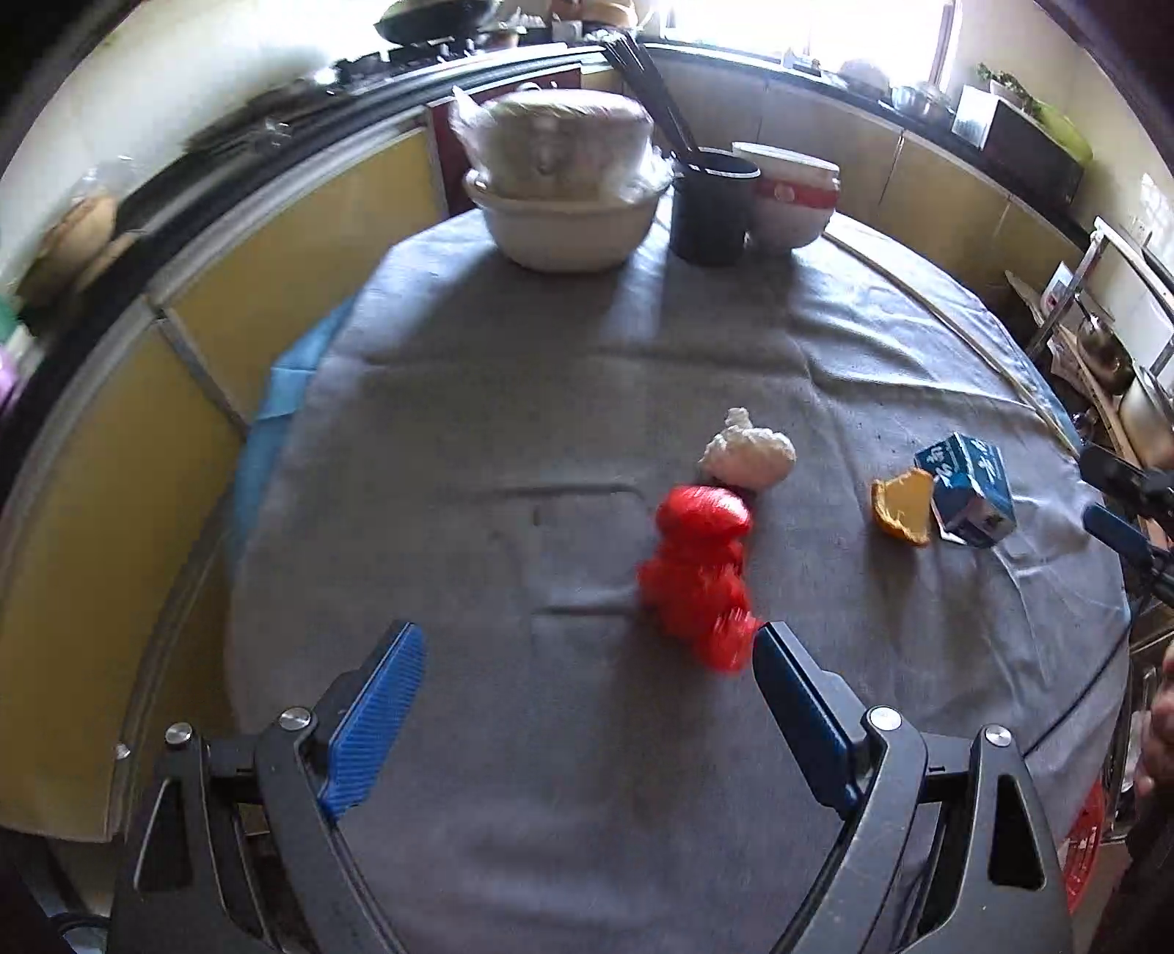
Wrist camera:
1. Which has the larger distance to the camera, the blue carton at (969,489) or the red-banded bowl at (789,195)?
red-banded bowl
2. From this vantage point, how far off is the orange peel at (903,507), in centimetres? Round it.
23
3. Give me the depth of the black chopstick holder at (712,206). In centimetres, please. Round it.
33
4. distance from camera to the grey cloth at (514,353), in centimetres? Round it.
31
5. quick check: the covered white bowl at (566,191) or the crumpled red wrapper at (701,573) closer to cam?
crumpled red wrapper
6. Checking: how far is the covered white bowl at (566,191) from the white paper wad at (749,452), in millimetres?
239
